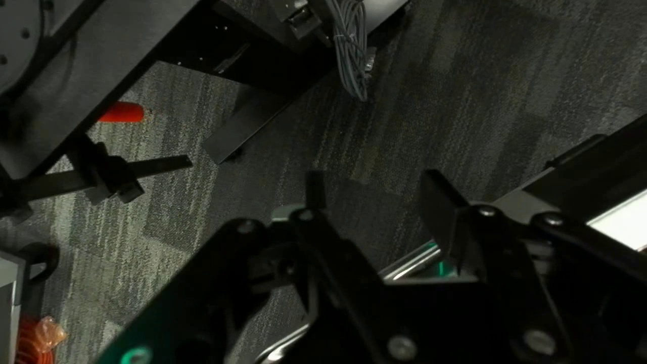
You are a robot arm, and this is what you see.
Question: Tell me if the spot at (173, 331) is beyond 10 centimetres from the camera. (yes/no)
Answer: No

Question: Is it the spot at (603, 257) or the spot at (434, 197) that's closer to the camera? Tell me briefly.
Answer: I'd say the spot at (603, 257).

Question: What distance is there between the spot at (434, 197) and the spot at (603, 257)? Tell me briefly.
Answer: The distance is about 6.4 centimetres.

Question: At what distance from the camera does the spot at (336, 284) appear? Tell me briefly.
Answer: About 8.5 centimetres from the camera.

